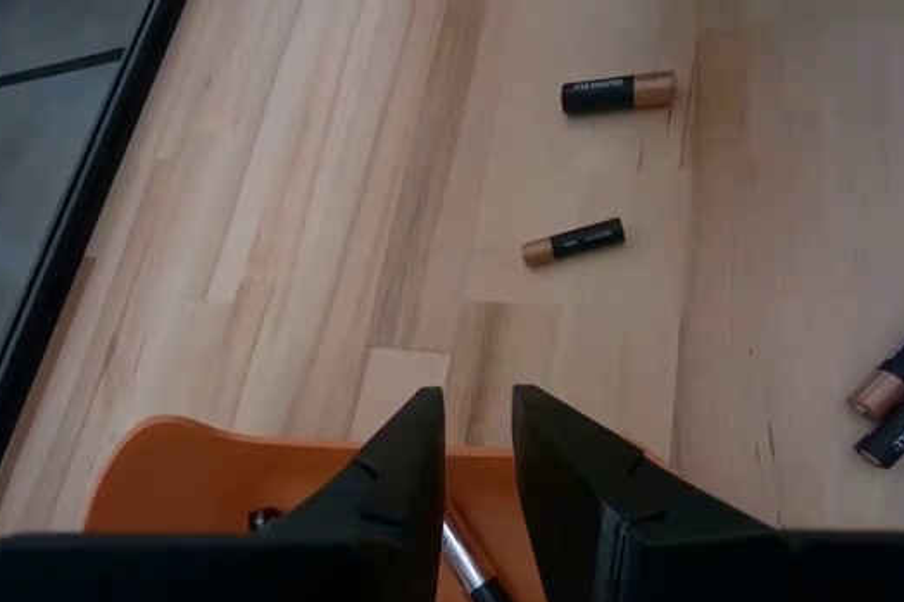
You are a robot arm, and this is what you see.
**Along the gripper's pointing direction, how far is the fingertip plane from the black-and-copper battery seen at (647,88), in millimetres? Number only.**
167

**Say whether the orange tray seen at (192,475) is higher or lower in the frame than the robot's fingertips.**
lower

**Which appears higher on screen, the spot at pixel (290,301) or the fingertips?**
the spot at pixel (290,301)

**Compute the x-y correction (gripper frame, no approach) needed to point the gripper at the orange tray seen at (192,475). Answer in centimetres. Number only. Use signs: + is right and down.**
[-10.1, +8.1]

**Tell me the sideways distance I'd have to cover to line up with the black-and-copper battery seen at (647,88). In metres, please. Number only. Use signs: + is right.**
+0.089

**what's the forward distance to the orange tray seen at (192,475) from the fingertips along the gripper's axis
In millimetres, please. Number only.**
91

